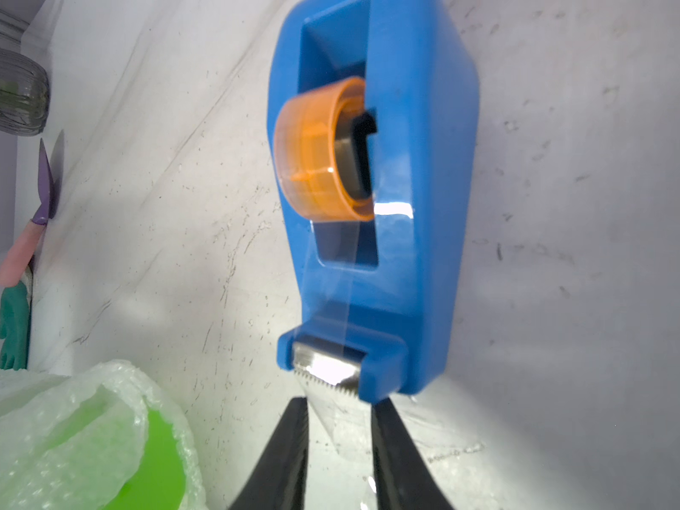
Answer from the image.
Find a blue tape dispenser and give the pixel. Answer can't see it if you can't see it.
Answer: x=414, y=221
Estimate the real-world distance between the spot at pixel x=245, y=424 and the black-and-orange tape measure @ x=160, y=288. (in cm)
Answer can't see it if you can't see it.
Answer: can't see it
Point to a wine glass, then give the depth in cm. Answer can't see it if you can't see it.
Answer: can't see it
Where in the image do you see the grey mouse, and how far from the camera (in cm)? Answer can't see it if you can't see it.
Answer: can't see it
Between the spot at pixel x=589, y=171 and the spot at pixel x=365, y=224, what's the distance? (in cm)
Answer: 6.8
